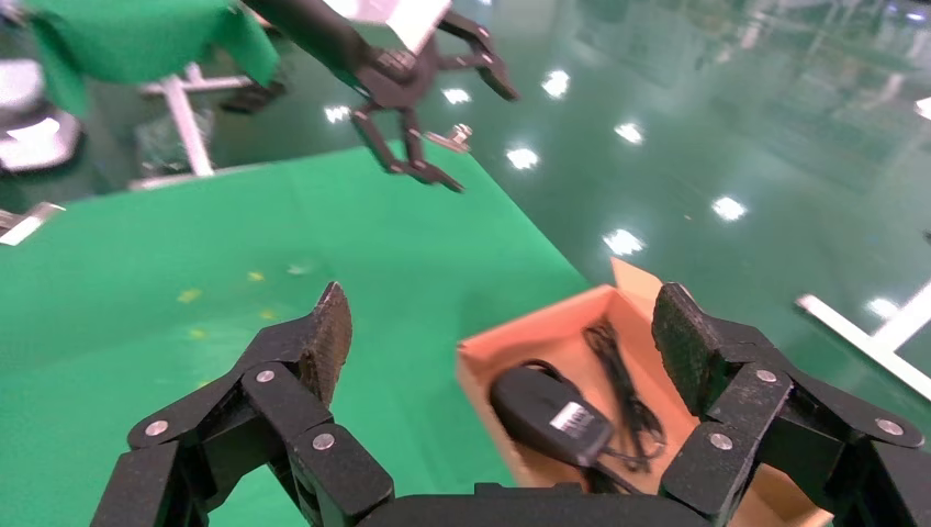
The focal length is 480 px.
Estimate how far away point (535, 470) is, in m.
0.383
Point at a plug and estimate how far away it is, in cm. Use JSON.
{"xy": [551, 419], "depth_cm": 36.4}
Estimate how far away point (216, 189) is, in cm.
61.2
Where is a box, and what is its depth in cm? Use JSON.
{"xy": [541, 335], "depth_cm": 46.2}
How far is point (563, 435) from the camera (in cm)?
35.5
